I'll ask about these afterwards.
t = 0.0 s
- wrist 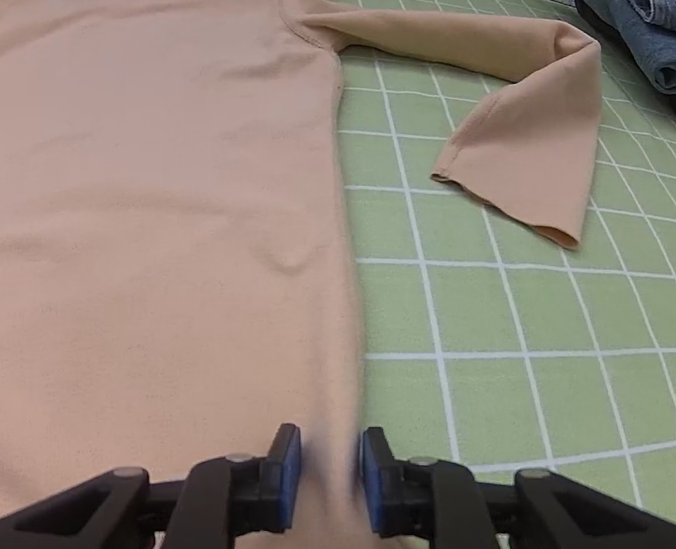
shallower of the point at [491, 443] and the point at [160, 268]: the point at [491, 443]
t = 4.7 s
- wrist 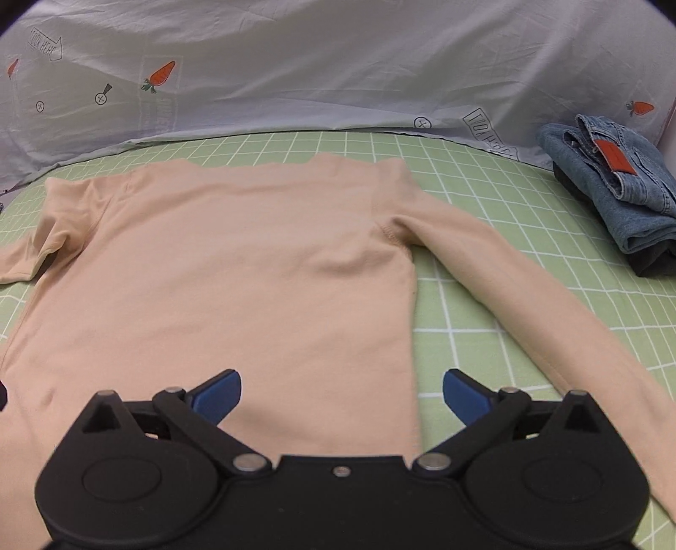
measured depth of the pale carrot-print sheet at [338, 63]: 40 centimeters
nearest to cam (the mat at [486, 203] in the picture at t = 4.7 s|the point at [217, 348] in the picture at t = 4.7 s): the point at [217, 348] in the picture at t = 4.7 s
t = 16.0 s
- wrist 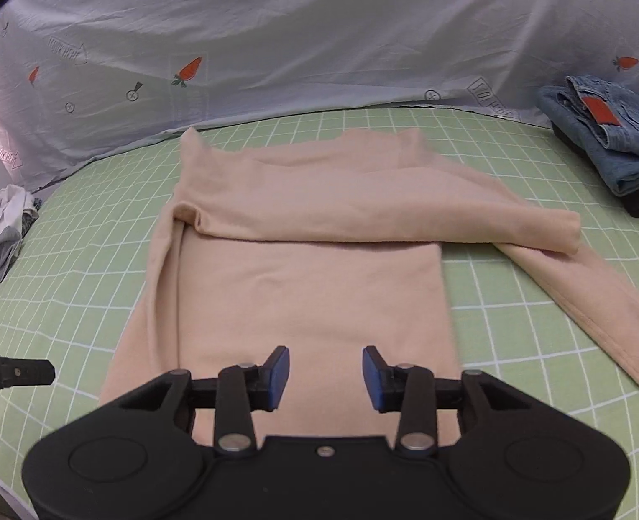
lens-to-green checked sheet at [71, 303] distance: 28 centimeters
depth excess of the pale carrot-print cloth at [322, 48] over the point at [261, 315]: 23 centimeters
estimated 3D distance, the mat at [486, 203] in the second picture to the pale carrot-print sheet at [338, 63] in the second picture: 32 centimeters
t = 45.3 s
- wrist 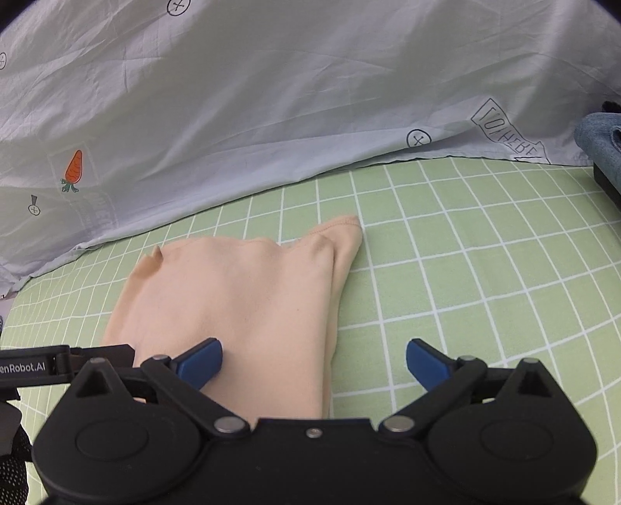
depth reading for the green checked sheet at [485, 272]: 19 centimeters
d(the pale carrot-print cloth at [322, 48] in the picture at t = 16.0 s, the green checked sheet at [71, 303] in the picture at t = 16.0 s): 54 centimeters
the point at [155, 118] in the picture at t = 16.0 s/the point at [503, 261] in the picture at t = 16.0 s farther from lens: the point at [155, 118] in the picture at t = 16.0 s
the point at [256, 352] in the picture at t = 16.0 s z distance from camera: 21 centimeters
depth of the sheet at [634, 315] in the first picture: 22 centimeters
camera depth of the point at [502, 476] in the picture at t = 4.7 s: 5 centimeters
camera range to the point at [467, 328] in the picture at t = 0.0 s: 21 centimeters
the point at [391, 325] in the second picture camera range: 20 centimeters
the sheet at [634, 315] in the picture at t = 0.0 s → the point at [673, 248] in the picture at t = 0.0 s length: 7 centimeters
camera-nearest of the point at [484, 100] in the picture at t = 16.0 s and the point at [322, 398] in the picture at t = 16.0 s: the point at [322, 398] in the picture at t = 16.0 s
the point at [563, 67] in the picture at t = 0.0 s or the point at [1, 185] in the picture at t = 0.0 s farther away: the point at [563, 67] in the picture at t = 0.0 s
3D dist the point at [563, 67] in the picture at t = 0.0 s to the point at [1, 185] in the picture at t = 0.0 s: 34 centimeters
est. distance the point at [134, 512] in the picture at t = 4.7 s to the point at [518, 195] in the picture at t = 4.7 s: 44 centimeters
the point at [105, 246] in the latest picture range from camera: 36 centimeters
